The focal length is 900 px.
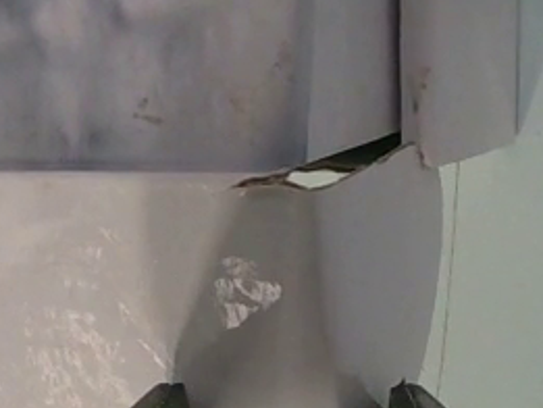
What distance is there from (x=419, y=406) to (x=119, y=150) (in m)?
0.061

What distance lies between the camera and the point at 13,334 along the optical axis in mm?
162

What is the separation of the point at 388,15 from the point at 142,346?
0.068 m

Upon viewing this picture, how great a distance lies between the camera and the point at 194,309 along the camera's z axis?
0.139 metres

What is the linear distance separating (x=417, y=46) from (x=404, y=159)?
0.061ft

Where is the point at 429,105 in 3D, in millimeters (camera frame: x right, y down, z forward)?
(27, -17, 155)

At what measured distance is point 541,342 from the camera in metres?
0.213

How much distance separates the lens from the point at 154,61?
14.0 cm

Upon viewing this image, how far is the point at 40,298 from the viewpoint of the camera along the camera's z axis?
0.156m

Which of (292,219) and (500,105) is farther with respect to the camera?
(500,105)

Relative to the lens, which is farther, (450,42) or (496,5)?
(496,5)

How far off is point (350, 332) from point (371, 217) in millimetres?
19

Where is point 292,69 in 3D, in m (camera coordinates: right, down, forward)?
(0.003, -0.019, 0.131)

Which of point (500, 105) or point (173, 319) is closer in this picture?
point (173, 319)

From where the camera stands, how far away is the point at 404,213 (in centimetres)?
15.8

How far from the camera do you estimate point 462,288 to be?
0.726 ft

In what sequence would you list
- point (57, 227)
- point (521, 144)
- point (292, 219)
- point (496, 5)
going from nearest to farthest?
point (292, 219), point (57, 227), point (496, 5), point (521, 144)

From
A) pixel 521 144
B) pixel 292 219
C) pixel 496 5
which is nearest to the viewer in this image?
pixel 292 219

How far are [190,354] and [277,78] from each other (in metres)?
0.046

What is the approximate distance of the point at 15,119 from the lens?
0.508 ft

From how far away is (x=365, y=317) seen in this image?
14.3 centimetres

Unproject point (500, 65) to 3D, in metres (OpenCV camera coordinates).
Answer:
(0.049, -0.029, 0.194)

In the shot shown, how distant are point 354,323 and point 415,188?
3.3 centimetres
